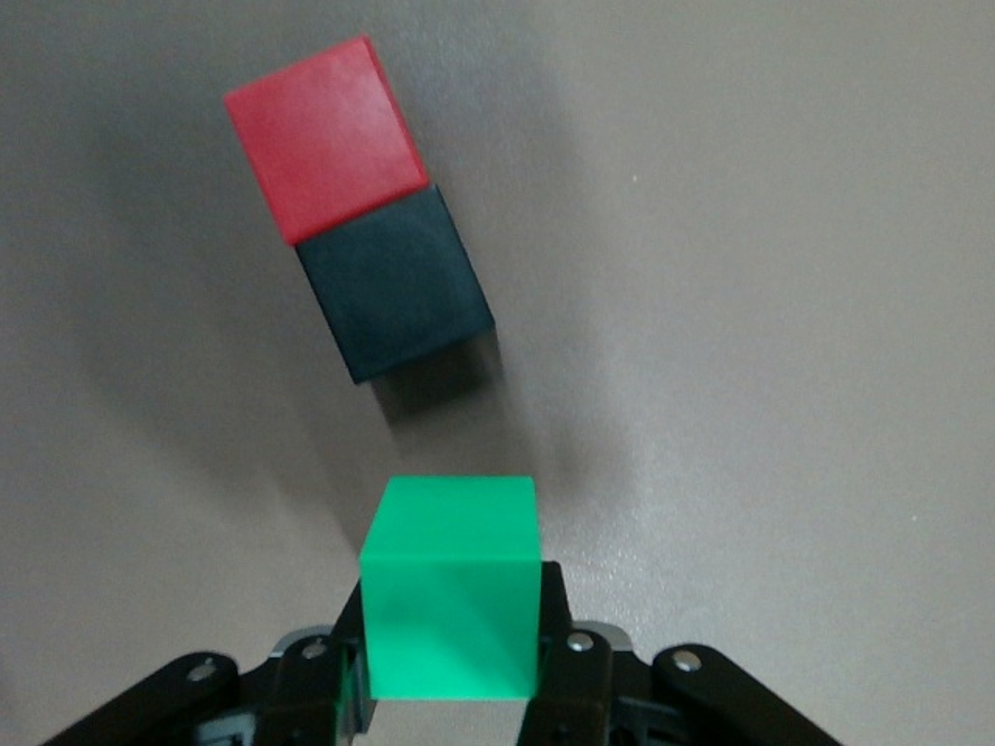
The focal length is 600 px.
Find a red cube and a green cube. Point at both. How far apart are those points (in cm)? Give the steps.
Red cube: at (327, 137), depth ~ 11.9 cm
Green cube: at (453, 605), depth ~ 11.2 cm
Difference across the image ~ 9.4 cm
Depth difference = 11.9 - 11.2 = 0.7 cm
Distance = sqrt(difference across the image**2 + depth difference**2) = sqrt(9.4**2 + 0.7**2) = 9.4 cm
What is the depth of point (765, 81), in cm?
16.5
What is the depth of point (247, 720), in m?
0.10
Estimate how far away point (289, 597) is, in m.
0.17
